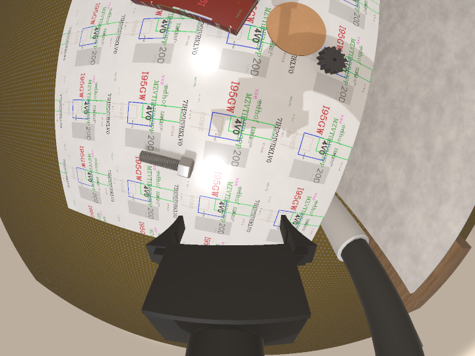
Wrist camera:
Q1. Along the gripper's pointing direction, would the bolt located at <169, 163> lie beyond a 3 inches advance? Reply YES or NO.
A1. YES

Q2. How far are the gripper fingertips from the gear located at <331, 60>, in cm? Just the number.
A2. 26.6

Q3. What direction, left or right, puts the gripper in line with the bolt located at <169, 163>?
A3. left

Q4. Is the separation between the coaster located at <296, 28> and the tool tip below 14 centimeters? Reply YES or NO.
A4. NO

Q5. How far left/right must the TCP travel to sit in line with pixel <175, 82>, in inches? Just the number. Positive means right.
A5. -3.7

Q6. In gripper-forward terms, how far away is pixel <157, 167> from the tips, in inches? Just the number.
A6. 5.9

